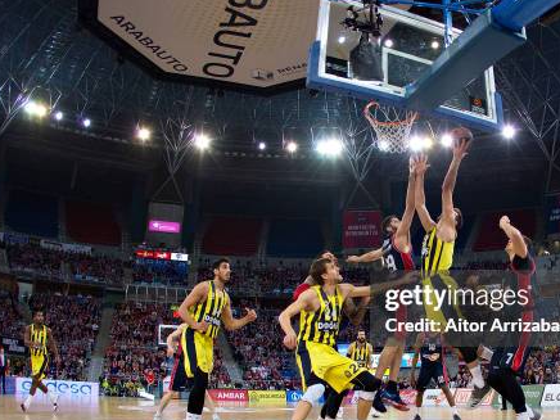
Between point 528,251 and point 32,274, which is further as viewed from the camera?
point 32,274

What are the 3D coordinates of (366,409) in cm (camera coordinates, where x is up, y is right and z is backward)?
(-224, 98, -700)

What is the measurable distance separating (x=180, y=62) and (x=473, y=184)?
2992 cm

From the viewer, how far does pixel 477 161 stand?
43538 millimetres

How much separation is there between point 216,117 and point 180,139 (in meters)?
2.78

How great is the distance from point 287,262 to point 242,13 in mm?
30677

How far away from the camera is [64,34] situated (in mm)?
31882

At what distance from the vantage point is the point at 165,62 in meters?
22.9

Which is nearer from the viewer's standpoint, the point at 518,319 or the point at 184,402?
the point at 518,319

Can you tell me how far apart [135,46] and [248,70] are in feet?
13.1

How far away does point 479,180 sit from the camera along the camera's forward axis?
45.6 m

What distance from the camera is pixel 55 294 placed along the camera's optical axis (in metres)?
42.4

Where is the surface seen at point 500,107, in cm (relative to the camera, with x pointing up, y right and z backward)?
(191, 410, -1163)

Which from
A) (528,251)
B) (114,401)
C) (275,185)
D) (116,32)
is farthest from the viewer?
(275,185)

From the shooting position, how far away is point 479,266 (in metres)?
43.2

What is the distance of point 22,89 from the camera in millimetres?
36588

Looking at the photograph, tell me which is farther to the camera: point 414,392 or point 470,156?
point 470,156

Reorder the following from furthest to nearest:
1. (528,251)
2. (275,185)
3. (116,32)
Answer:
(275,185), (116,32), (528,251)

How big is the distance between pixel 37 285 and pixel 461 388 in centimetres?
2954

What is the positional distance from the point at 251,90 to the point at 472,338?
17260 mm

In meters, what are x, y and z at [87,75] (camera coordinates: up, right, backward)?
(7.70, -10.96, -36.52)

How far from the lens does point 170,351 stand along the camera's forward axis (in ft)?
34.7

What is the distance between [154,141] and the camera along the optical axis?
44200mm
